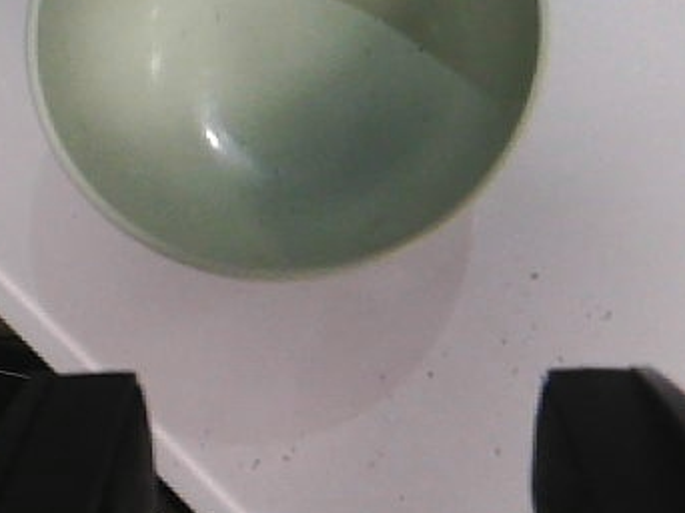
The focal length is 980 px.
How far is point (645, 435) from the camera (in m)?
0.10
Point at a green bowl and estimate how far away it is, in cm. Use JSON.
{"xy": [283, 33], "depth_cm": 30.0}
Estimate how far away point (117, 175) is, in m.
0.26
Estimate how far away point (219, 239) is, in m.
0.26
